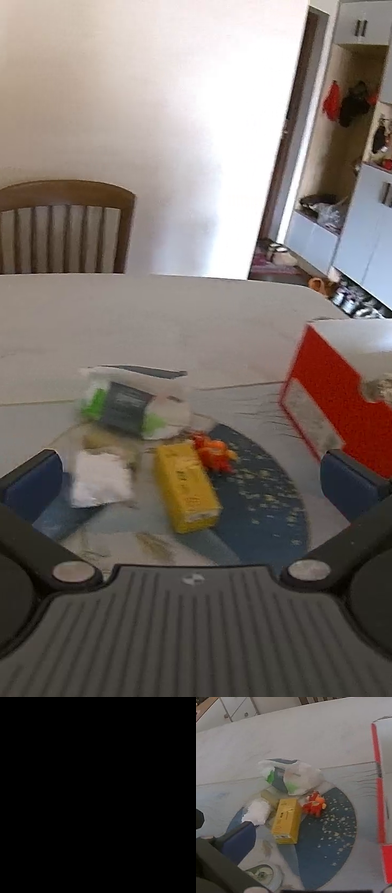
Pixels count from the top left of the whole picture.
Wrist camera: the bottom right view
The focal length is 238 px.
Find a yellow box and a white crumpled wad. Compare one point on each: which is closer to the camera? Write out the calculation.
Yellow box: at (287, 820), depth ≈ 35.6 cm
White crumpled wad: at (257, 812), depth ≈ 40.0 cm
Compare the depths: 35.6 < 40.0
Closer to the camera: yellow box
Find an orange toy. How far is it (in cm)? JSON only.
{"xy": [313, 803], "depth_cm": 38.9}
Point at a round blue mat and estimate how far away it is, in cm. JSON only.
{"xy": [332, 832], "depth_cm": 35.5}
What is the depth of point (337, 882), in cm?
29.2
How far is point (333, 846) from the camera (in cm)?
33.7
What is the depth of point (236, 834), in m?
0.104
